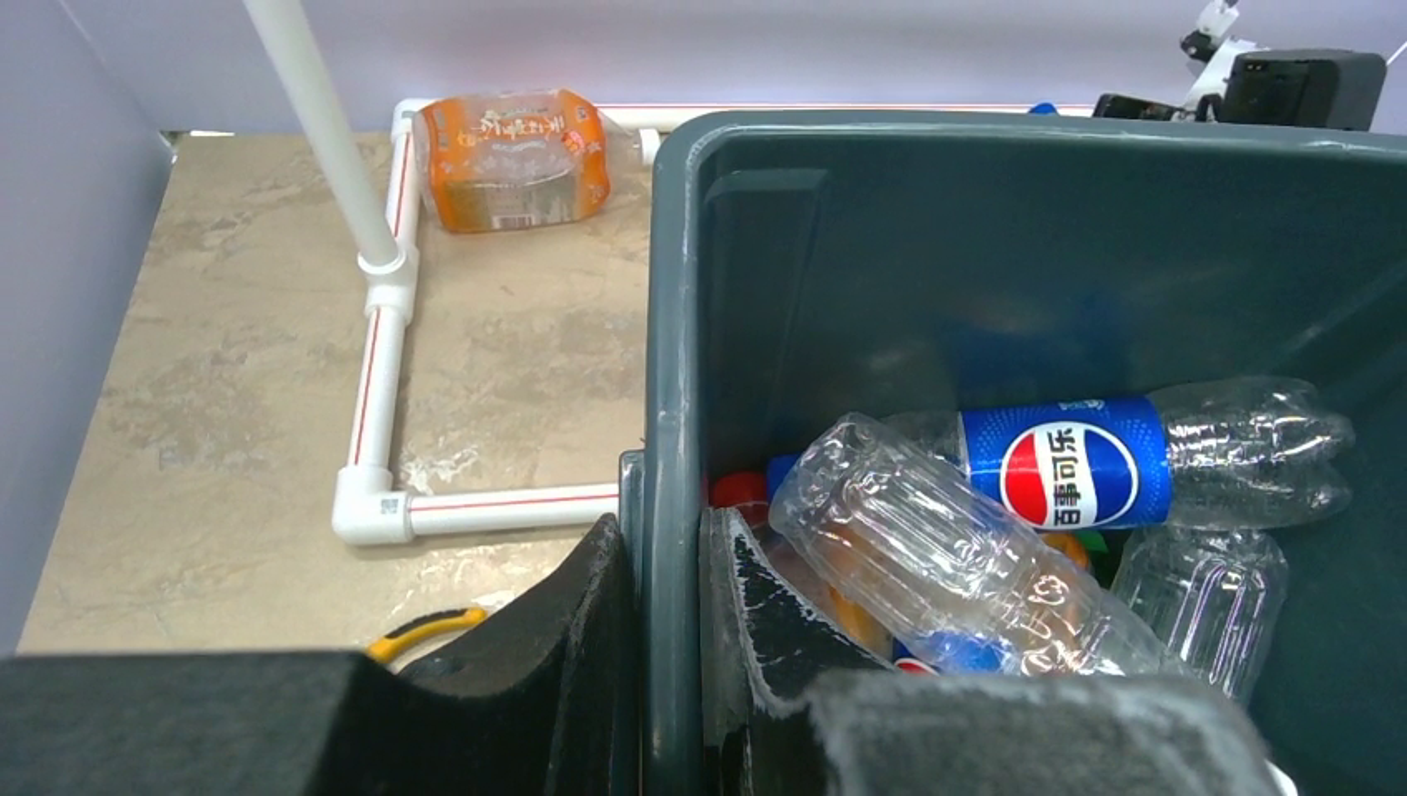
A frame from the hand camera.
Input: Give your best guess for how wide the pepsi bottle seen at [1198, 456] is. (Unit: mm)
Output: 55mm
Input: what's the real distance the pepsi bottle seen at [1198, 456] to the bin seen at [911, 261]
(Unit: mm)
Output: 169mm
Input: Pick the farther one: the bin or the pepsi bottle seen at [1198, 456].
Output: the pepsi bottle
